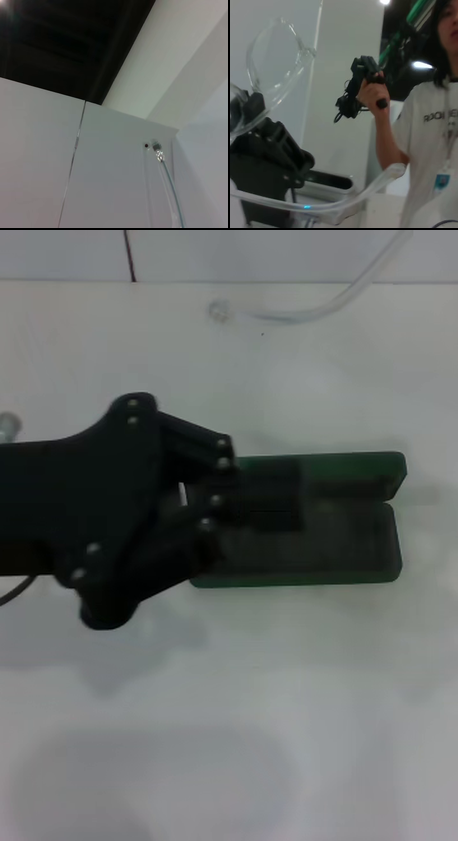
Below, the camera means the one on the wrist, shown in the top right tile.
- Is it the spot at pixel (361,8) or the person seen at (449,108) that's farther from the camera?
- the spot at pixel (361,8)
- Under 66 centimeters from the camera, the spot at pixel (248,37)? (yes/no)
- no
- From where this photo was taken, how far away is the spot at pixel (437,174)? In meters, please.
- 1.081 meters
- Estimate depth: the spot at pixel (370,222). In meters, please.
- 1.906 meters
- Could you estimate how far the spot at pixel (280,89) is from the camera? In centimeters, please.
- 83.9 centimeters
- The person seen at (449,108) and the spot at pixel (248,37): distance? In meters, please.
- 0.596 meters
